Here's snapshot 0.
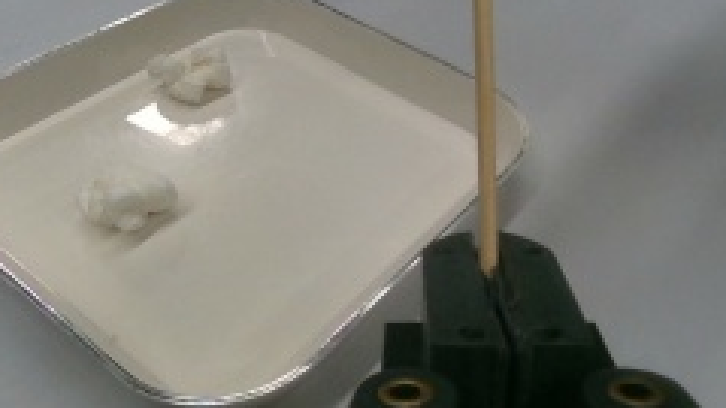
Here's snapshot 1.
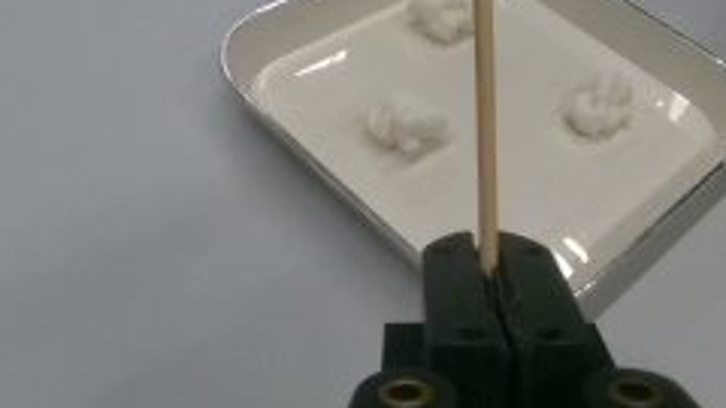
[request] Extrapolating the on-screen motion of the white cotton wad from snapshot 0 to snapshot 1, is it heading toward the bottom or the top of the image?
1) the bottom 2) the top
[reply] 2)
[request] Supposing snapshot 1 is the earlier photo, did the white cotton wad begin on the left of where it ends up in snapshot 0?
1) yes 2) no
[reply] 2)
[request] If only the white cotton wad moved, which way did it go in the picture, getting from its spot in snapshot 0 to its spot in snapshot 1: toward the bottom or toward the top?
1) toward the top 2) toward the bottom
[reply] 1)
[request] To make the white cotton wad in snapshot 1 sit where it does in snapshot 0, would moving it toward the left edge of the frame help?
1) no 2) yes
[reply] 2)
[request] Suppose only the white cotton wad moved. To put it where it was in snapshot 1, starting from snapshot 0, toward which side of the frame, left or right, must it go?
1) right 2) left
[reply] 1)
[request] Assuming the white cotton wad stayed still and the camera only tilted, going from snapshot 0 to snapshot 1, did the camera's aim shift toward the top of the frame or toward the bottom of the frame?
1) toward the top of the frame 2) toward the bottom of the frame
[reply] 2)
